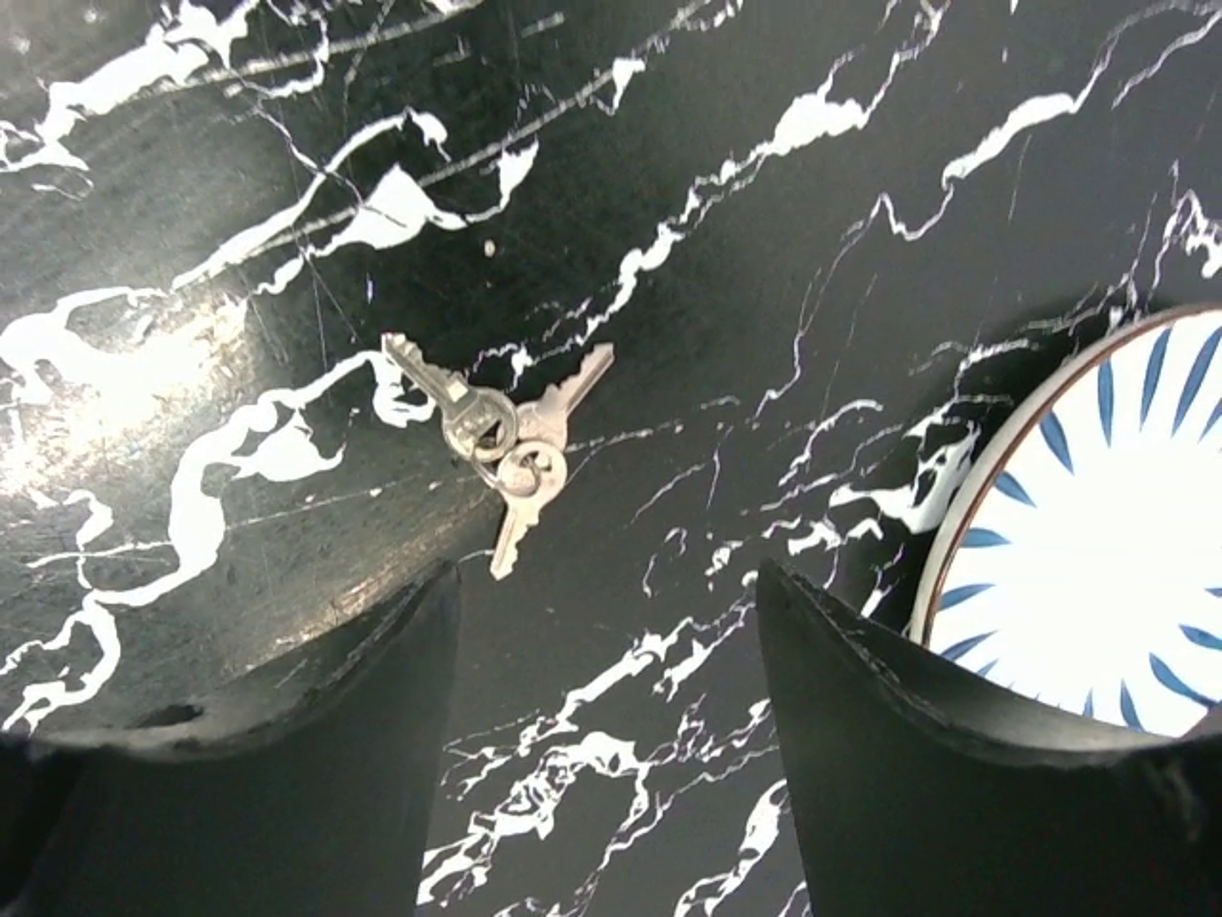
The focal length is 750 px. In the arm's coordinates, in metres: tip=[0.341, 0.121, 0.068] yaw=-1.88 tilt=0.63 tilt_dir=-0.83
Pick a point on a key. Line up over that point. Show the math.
Key: at (478, 415)
Spot straight below the gripper: (540, 475)
Gap right in the image ~ -0.015 m
Gap up in the image ~ 0.018 m
Image right, in the arm's axes = (cos(yaw), sin(yaw)) = (cos(-1.88), sin(-1.88)) = (-0.304, -0.953)
Image up, in the arm's axes = (-sin(yaw), cos(yaw)) = (0.953, -0.304)
Move = gap right * image right + gap up * image up = -0.015 * (-0.304, -0.953) + 0.018 * (0.953, -0.304) = (0.022, 0.009) m
Target = tip + move = (0.341, 0.121) + (0.022, 0.009) = (0.363, 0.130) m
Distance to move = sqrt(0.022**2 + 0.009**2) = 0.024 m
Lined up before the move (within 0.02 m)? 0.024 >= 0.02, so no
